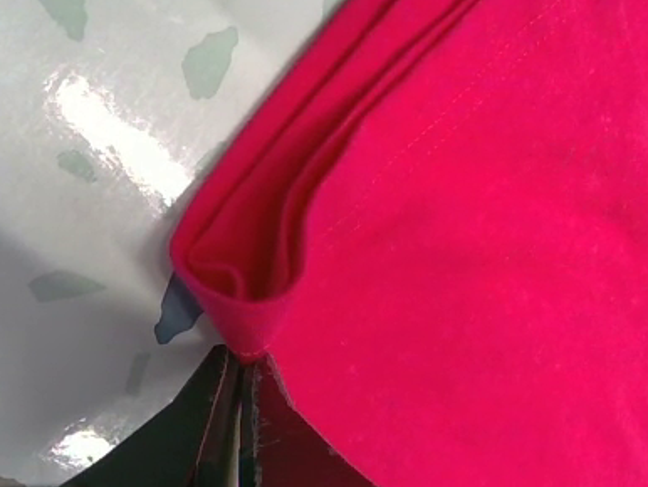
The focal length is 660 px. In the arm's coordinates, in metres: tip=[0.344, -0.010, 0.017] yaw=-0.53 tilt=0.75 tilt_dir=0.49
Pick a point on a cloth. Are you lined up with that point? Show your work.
Cloth: pixel (504, 225)
Where the gripper would land if lowered straight down: (227, 351)
Offset right in the picture ≈ 0.084 m
Offset up in the picture ≈ 0.025 m
Picture right, in the arm's axes = (cos(yaw), sin(yaw)) = (cos(-0.53), sin(-0.53)) = (0.863, -0.506)
Picture up, in the arm's axes = (-sin(yaw), cos(yaw)) = (0.506, 0.863)
Move = offset right × picture right + offset up × picture up = 0.084 × (0.863, -0.506) + 0.025 × (0.506, 0.863) = (0.085, -0.021) m
Goal = tip + move = (0.344, -0.010) + (0.085, -0.021) = (0.429, -0.031) m
Length of the move = √(0.085² + (-0.021)²) = 0.088 m
Lined up (within 0.02 m)? 0.088 ≥ 0.02, so no
